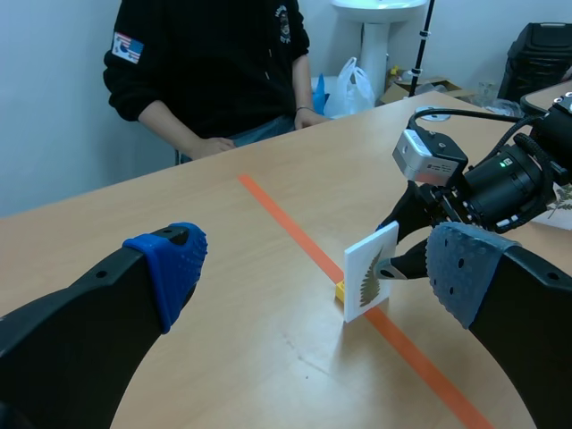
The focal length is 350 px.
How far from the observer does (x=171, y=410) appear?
31.2 cm

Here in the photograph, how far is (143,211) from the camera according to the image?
53.3 centimetres

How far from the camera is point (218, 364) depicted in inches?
13.59

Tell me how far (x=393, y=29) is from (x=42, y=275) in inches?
106.58

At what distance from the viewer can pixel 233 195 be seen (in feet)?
1.84

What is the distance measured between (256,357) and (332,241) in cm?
18.8

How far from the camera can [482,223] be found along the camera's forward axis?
11.55 inches

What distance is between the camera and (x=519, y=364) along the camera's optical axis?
0.10 meters

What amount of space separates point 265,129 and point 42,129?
551mm

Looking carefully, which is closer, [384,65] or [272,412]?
[272,412]

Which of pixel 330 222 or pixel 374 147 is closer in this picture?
pixel 330 222

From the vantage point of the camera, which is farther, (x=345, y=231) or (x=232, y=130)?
(x=232, y=130)

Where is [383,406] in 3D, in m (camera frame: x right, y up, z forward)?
(0.084, -0.165, 0.310)

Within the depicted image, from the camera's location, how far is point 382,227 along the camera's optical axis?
360mm

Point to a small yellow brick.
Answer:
[340, 290]

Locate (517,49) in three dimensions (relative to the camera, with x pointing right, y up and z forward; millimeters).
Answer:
(1349, 1018, 2055)

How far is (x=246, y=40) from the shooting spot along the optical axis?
86.7 centimetres

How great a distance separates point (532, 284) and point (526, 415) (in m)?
0.30
